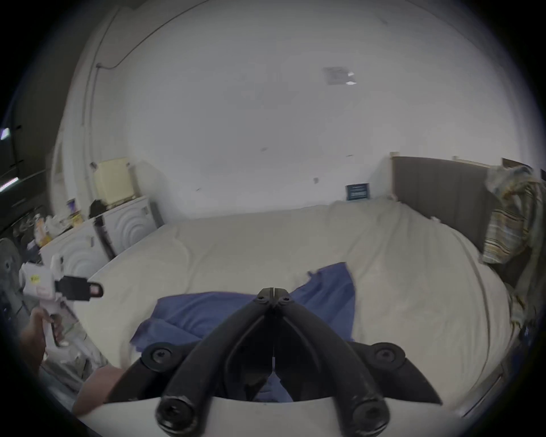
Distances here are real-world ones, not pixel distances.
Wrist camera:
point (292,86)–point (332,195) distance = 88 centimetres
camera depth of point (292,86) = 92 centimetres
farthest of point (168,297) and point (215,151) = point (215,151)
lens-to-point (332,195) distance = 115 centimetres
